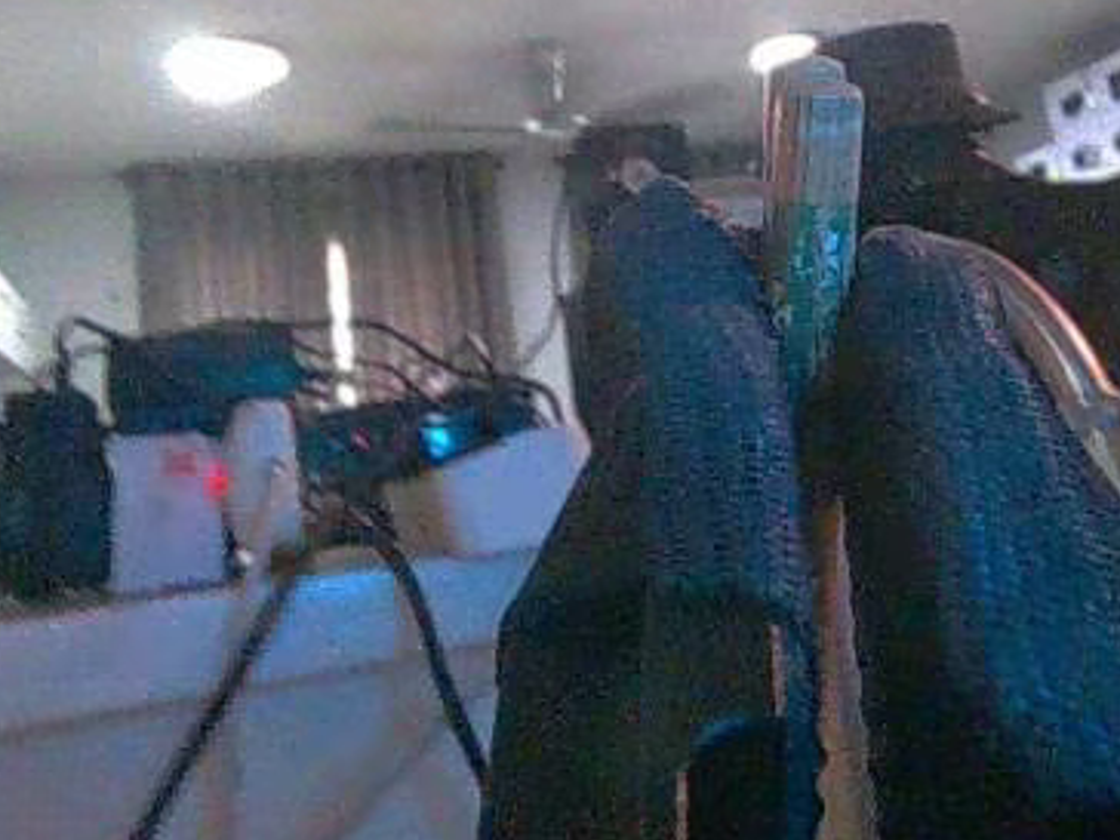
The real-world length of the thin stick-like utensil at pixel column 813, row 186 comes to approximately 0.9 in.
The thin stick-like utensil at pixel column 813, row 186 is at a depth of 3.5 in.
